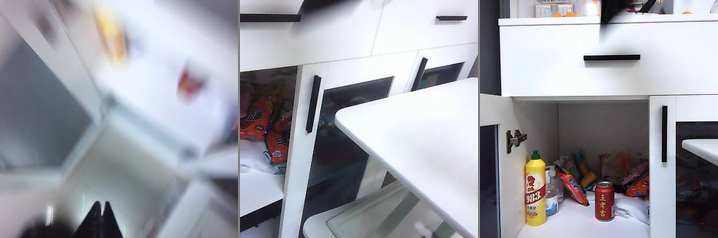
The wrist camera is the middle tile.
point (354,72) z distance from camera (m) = 0.693
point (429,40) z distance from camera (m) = 0.839
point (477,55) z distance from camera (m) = 1.134
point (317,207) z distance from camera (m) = 0.921
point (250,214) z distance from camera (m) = 1.065
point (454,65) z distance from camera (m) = 1.041
